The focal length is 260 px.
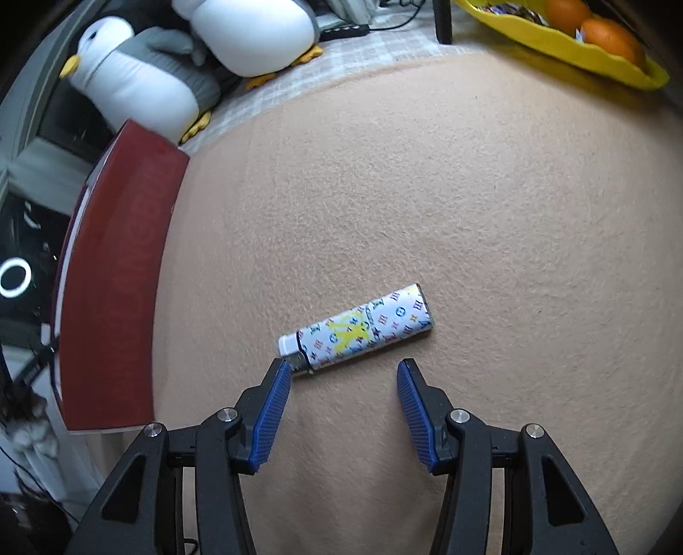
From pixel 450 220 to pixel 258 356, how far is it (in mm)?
139

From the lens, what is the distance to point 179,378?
7.32 inches

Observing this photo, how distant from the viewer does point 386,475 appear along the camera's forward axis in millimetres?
115

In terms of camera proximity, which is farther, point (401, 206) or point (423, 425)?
point (401, 206)

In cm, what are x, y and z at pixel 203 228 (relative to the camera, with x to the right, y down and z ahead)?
(-12.3, -6.0, 20.4)

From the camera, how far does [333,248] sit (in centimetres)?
15.0

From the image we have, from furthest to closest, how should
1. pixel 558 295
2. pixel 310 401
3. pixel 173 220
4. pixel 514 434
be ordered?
pixel 173 220 > pixel 310 401 > pixel 558 295 > pixel 514 434

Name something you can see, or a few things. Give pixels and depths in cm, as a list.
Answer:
- patterned white lighter [358,326]: 12.5 cm

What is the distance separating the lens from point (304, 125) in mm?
183

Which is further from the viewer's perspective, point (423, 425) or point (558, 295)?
point (558, 295)

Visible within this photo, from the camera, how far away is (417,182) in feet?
0.45

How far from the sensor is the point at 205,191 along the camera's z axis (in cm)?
21.6

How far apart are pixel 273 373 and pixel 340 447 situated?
6.3cm

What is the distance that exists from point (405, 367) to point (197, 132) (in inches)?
14.76

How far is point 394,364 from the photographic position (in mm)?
126

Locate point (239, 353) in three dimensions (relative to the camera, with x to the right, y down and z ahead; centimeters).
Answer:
(-6.9, 3.8, 16.3)

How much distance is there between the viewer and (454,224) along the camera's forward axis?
126mm

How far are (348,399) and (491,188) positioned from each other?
0.14m
